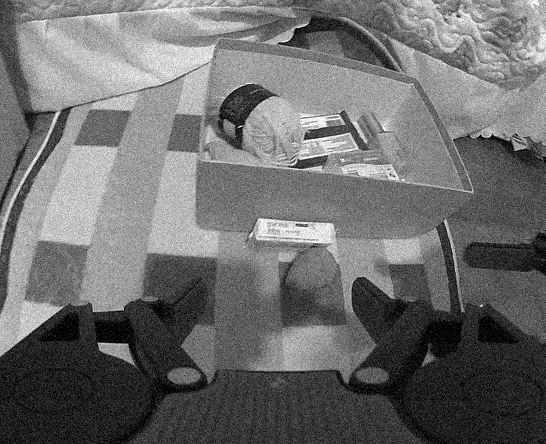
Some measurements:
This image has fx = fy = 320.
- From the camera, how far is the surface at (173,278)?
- 11.6 inches
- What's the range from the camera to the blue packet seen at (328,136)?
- 16.2 inches
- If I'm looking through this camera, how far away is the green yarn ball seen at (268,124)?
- 12.7 inches
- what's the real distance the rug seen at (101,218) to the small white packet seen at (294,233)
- 8.0 inches
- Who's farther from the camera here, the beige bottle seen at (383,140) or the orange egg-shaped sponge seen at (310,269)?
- the beige bottle
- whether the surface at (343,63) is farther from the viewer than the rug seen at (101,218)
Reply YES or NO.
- YES
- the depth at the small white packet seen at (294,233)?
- 11.9 inches
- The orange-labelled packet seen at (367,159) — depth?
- 15.1 inches
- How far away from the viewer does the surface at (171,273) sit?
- 11.7 inches
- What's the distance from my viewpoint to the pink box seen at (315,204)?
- 11.6 inches
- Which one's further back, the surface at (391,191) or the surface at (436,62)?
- the surface at (436,62)
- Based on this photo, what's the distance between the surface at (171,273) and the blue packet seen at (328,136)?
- 10.4 inches
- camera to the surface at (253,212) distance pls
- 11.8 inches
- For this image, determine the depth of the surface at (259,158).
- 13.7 inches
